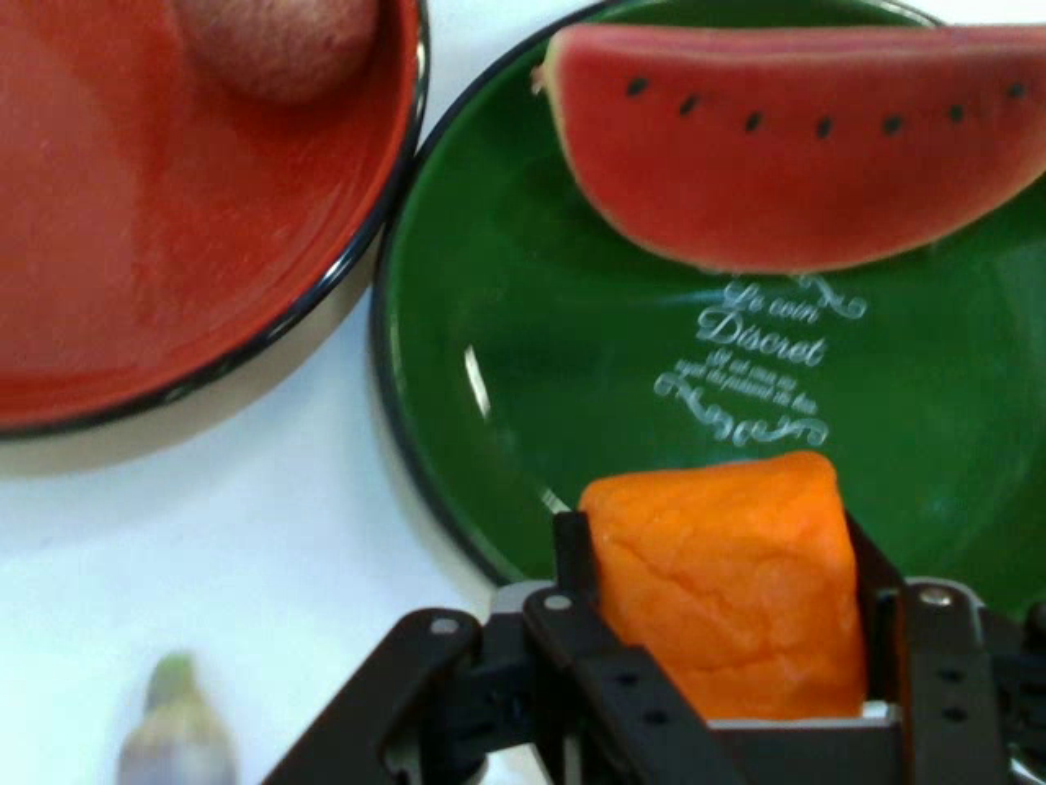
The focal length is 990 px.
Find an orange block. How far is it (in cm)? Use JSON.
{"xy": [728, 568], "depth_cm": 15.4}
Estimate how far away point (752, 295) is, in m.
0.31
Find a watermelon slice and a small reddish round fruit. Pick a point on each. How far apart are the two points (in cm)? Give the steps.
Watermelon slice: at (811, 148), depth ≈ 26.0 cm
Small reddish round fruit: at (278, 49), depth ≈ 29.6 cm
Gap in the image plane ≈ 15.3 cm
Depth gap = 29.6 - 26.0 = 3.6 cm
Total distance = sqrt(gap in the image plane^2 + depth gap^2) = sqrt(15.3^2 + 3.6^2) = 15.7 cm
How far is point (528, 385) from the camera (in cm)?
30.2
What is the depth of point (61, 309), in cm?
31.5
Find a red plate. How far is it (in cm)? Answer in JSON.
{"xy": [180, 213], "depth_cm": 32.3}
